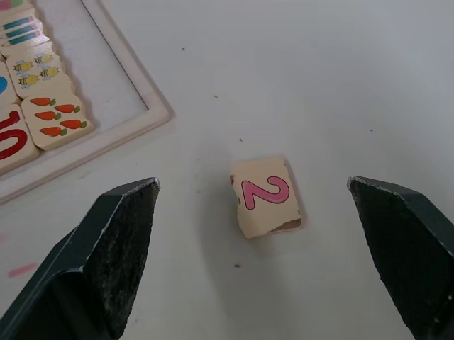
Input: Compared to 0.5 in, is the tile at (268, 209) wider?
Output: yep
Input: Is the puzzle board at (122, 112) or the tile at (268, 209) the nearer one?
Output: the tile
